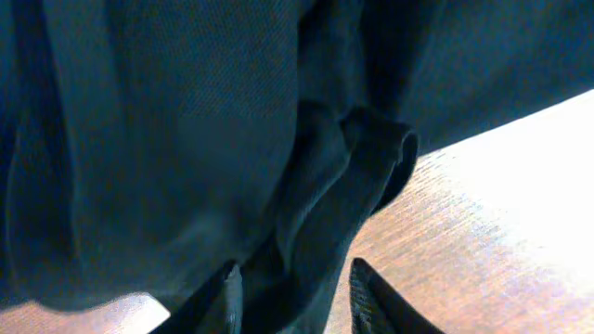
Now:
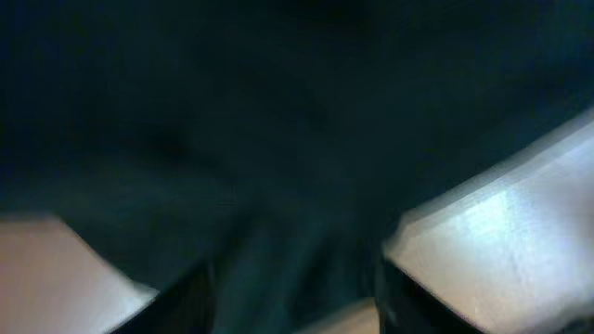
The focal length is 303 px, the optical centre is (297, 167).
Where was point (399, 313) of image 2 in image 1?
on the gripper
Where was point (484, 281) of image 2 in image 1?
out of view
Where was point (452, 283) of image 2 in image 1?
out of view
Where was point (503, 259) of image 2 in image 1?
out of view
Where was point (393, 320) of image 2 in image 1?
on the gripper
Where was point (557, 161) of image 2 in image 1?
out of view
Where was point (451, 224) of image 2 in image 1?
out of view
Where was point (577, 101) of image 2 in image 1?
out of view
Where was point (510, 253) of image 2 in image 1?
out of view
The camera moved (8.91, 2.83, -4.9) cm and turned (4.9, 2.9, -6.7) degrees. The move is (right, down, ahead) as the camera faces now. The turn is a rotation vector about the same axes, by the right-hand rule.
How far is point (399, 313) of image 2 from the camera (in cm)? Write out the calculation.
Same point in image 1: it moves with the camera, so can't triangulate
Estimated depth ≈ 7.3 cm
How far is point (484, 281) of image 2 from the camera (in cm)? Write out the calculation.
Same point in image 1: out of view, so can't triangulate
Estimated depth ≈ 25.1 cm
